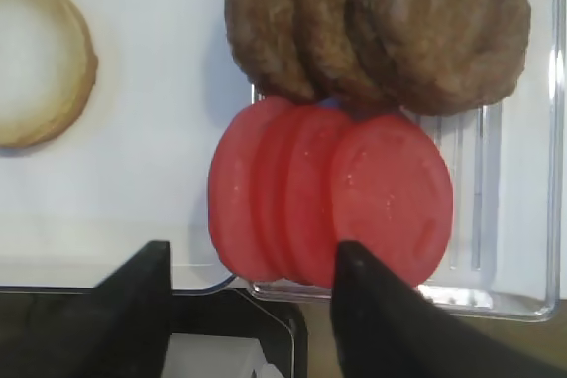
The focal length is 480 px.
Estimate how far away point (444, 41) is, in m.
0.207
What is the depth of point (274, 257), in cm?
20.5
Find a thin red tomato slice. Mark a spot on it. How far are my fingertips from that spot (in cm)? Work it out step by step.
Where the fingertips would meet: pixel (252, 276), depth ≈ 12.2 cm
Thin red tomato slice: pixel (307, 219), depth ≈ 21.0 cm
Forward = object depth - fingertip depth = 21.0 - 12.2 = 8.8 cm
Right of the fingertips ≈ 2.4 cm
Down from the fingertips ≈ -0.7 cm
Distance = sqrt(forward^2 + right^2 + down^2) = sqrt(8.8^2 + 2.4^2 + (-0.7)^2) = 9.1 cm
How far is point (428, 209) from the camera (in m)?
0.241
